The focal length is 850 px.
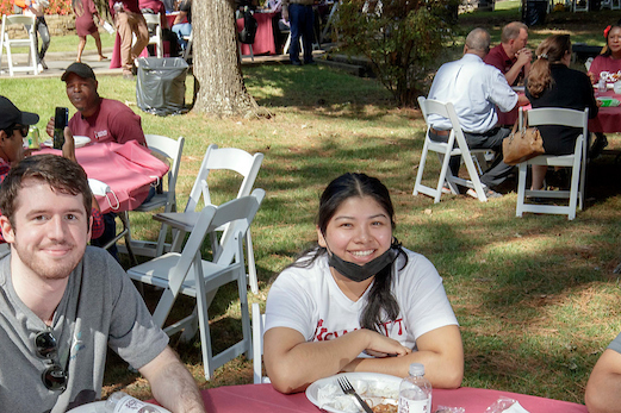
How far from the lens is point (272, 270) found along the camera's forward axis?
20.5ft

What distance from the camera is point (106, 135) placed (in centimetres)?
654

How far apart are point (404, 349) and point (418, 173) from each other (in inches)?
231

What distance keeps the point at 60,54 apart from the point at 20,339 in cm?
1868

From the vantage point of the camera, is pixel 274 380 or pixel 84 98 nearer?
pixel 274 380

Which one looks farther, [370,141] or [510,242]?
[370,141]

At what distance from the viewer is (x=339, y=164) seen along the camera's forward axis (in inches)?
374

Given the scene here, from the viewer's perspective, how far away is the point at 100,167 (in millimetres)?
5628

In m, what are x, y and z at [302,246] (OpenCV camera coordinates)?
(-0.08, 0.32, 6.71)

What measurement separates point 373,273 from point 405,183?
6.13 m

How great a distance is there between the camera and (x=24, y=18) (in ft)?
64.9

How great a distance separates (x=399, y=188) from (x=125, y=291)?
20.7 ft

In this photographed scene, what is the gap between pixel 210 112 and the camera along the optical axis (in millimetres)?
11811

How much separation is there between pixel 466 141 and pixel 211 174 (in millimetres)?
2695

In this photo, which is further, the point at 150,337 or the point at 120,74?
the point at 120,74

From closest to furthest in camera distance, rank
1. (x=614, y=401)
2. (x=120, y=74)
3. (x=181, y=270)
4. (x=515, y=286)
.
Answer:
(x=614, y=401), (x=181, y=270), (x=515, y=286), (x=120, y=74)

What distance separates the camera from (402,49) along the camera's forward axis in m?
12.4

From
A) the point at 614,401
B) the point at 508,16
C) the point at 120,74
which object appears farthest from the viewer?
the point at 508,16

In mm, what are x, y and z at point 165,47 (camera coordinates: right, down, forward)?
(-2873, -3099, 16828)

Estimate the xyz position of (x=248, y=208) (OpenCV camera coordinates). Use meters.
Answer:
(-0.35, 0.02, 4.67)

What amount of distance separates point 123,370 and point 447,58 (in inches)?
578

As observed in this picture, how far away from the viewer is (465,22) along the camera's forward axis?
30.2 m

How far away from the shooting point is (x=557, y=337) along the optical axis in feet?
17.4
